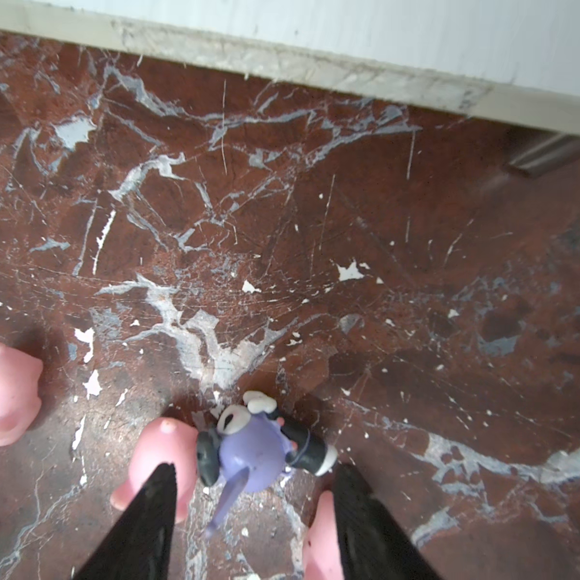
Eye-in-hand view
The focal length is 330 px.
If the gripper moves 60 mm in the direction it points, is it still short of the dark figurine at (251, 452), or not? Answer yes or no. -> no
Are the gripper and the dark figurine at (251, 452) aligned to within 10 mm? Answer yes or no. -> no
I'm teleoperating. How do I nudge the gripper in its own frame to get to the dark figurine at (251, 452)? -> right by 2 mm, then down by 24 mm, then forward by 27 mm
